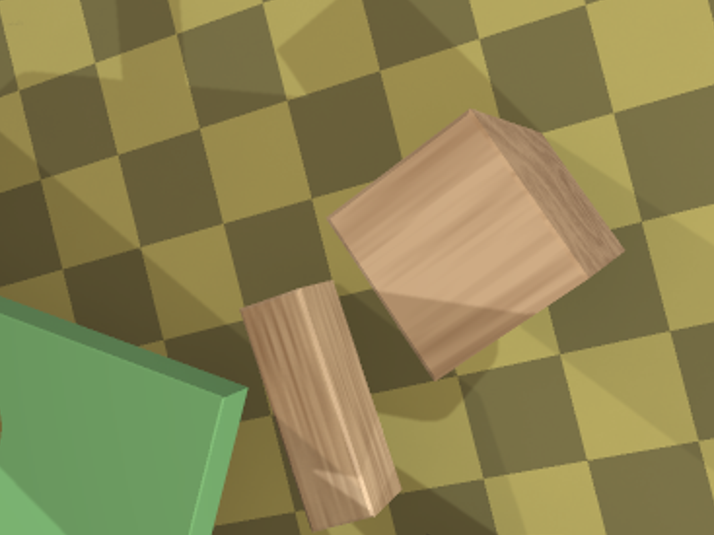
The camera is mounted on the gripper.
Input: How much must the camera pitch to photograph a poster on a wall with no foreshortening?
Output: approx. 70 deg
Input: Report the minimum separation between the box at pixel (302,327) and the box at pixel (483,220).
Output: approx. 3.3 centimeters
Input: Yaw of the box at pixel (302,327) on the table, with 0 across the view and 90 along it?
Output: approx. 71 deg
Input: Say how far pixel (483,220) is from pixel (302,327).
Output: approx. 8.2 centimeters
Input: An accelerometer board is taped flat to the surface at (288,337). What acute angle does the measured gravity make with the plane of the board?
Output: approx. 90 deg
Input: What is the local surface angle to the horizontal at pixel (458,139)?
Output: approx. 1 deg
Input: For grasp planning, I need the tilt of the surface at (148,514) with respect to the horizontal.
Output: approx. 0 deg
